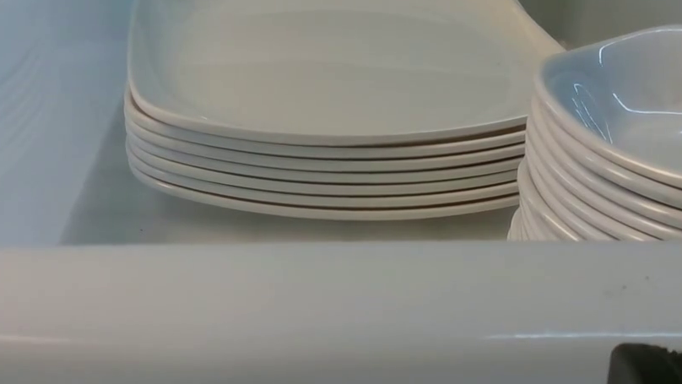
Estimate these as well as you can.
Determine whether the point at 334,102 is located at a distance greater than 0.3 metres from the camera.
Yes.
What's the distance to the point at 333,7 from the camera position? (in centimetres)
50.7 centimetres.
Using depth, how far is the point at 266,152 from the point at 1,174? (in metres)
0.111 metres.
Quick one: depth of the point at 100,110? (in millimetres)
454 millimetres.
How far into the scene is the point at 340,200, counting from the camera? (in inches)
14.3 inches.
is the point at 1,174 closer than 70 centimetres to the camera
Yes.
